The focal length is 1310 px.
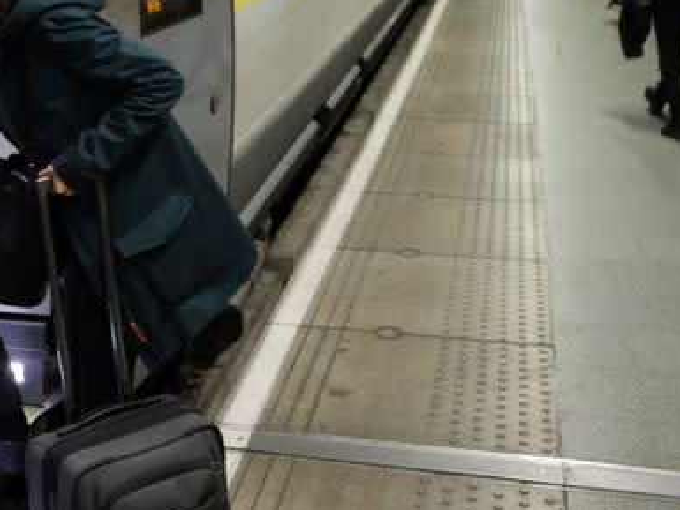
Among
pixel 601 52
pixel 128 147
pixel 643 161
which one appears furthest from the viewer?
pixel 601 52

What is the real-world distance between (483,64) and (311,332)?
6.35 metres

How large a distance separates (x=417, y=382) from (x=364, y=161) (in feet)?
10.7

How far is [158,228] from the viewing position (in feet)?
9.62

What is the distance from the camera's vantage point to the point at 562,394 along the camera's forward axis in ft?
14.0

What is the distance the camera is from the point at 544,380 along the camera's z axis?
4.37 meters

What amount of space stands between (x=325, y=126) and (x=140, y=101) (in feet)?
15.5

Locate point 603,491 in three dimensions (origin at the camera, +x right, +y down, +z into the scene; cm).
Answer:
(70, 63, 363)

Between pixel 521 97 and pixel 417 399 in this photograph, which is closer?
pixel 417 399

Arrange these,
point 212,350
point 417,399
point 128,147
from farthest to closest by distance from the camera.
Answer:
point 417,399
point 212,350
point 128,147

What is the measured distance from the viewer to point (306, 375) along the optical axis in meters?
4.35

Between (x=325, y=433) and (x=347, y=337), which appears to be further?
(x=347, y=337)

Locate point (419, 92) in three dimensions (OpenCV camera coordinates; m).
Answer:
(0.57, -1.18, 9.48)

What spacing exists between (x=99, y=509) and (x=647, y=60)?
871 centimetres

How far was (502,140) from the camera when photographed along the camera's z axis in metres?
7.87

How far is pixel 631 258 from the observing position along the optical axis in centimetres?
564

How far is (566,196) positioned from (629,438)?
2775mm

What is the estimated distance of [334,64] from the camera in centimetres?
770

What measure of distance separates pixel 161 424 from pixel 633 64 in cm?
845

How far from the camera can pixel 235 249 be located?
10.1 feet

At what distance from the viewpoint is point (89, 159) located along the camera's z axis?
275 cm

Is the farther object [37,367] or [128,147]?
[37,367]

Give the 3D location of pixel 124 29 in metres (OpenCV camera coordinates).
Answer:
(-0.57, -0.60, 3.40)
